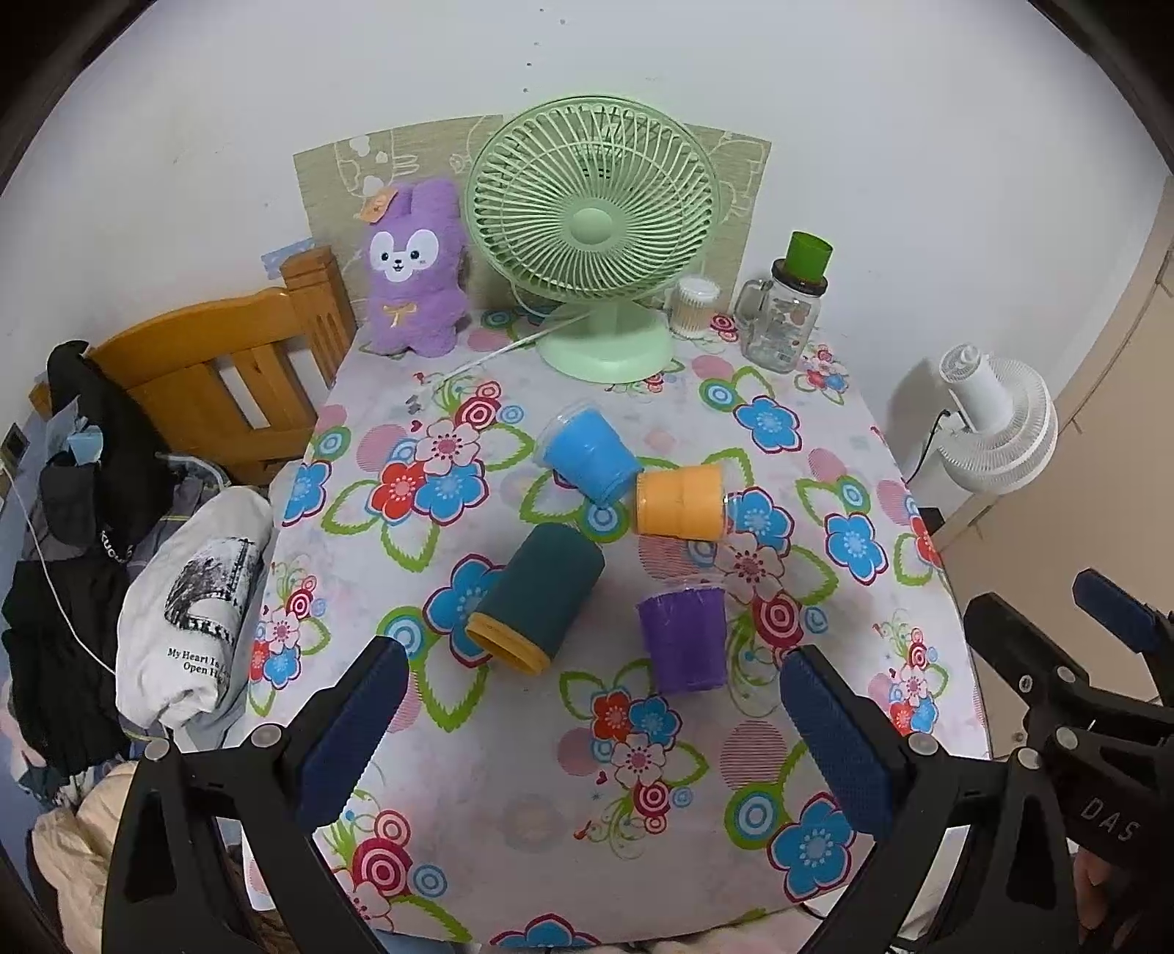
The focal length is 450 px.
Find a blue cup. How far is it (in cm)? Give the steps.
Pixel: (580, 445)
Endpoints: (552, 421), (625, 493)
Span in pixels = √((625 - 552)² + (493 - 421)²) = 103 px
Actual span ≈ 9.3 cm
Distance from the camera = focal length · actual span / span in pixels = 450 · 9.3 / 103 = 40.6 cm
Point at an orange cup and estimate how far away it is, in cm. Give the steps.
Pixel: (682, 501)
Endpoints: (636, 503), (724, 503)
Span in pixels = 724 - 636 = 88 px
Actual span ≈ 7.3 cm
Distance from the camera = focal length · actual span / span in pixels = 450 · 7.3 / 88 = 37.3 cm
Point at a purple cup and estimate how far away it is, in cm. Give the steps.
Pixel: (682, 624)
Endpoints: (645, 642), (726, 633)
Span in pixels = √((726 - 645)² + (642 - 633)²) = 81 px
Actual span ≈ 6.0 cm
Distance from the camera = focal length · actual span / span in pixels = 450 · 6.0 / 81 = 33.3 cm
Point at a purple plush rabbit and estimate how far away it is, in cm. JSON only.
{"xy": [417, 303], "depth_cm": 47.5}
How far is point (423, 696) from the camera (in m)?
0.322
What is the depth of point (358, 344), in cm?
55.3
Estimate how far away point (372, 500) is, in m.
0.418
